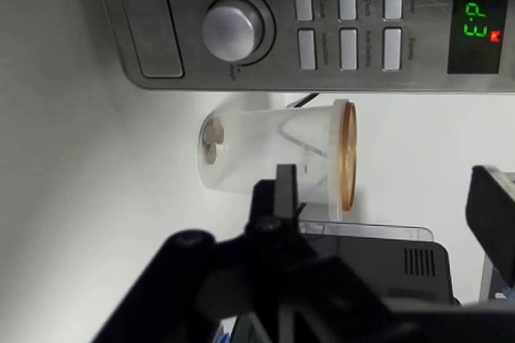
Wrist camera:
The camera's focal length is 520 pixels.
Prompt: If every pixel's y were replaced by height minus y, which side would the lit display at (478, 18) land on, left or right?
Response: Right.

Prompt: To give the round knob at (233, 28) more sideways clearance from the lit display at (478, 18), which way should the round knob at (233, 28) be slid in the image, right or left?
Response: Left.

